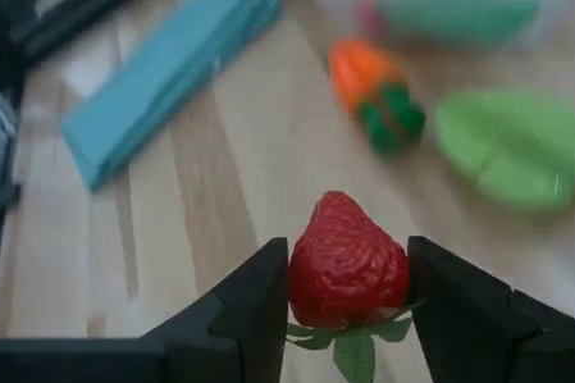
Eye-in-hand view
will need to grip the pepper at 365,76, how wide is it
3.6 centimeters
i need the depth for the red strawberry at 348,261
9.4 centimeters
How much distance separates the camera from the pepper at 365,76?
23.5 centimeters
